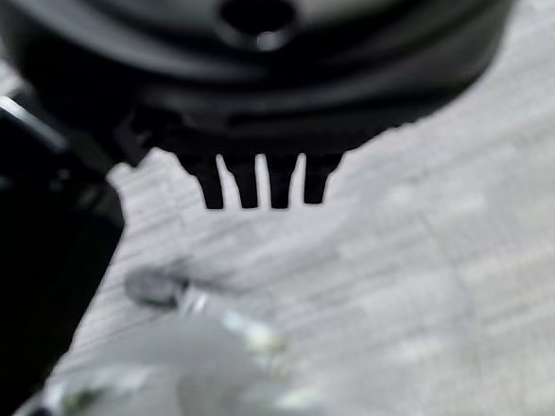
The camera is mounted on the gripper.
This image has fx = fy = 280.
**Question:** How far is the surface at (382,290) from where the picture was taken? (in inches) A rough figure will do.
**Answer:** 22 inches or so.

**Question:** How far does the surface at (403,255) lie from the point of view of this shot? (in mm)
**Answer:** Looks like 549 millimeters.

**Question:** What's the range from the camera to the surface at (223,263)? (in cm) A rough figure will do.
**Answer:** The surface at (223,263) sits about 63 centimeters away.

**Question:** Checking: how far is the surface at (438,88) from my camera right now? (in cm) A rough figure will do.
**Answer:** It's roughly 6 centimeters from the lens.

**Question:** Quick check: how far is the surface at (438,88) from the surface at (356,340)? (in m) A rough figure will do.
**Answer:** 0.57 meters

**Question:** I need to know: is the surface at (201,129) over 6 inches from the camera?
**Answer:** Nope

